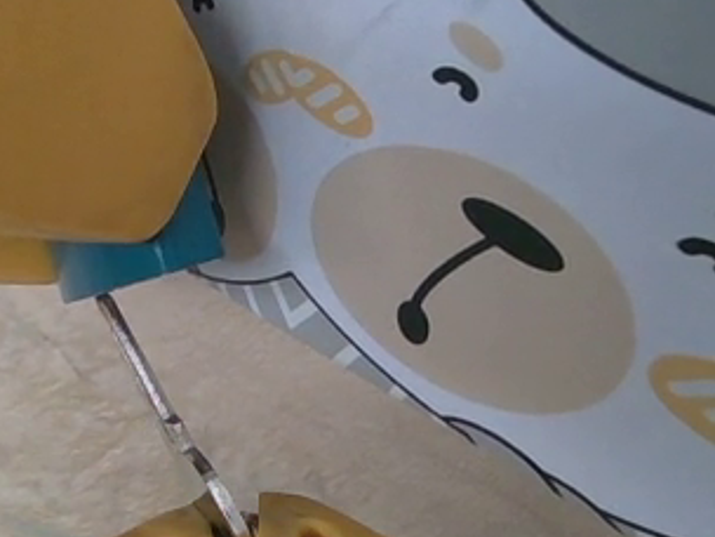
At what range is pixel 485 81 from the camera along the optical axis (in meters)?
0.074

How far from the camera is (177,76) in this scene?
73 mm

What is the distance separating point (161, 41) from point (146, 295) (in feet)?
0.401

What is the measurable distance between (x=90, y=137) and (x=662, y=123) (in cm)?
4.1

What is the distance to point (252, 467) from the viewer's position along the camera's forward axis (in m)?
0.169

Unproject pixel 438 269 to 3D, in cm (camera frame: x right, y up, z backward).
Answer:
(0.7, 0.0, -8.7)

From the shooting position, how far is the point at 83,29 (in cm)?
6.2

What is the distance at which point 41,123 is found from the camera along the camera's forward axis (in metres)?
0.061

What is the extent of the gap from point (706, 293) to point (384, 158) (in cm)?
2.9

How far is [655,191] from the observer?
70 mm

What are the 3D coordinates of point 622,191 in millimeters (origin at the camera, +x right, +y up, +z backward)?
(19, 6, -71)

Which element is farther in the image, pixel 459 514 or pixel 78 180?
pixel 459 514

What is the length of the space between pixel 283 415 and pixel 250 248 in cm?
7.6

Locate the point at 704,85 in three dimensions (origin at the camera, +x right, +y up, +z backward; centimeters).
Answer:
(2.3, 1.2, -6.4)

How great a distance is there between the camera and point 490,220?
0.081m

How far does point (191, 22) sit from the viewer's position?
89 mm

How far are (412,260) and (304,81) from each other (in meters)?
0.020

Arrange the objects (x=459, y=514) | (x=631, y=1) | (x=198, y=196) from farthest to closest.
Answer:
(x=459, y=514)
(x=198, y=196)
(x=631, y=1)

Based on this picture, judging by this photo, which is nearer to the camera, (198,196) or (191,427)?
(198,196)

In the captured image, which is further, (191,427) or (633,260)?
(191,427)

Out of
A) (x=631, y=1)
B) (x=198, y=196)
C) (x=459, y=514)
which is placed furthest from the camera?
(x=459, y=514)

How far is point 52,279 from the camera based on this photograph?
9.3 centimetres
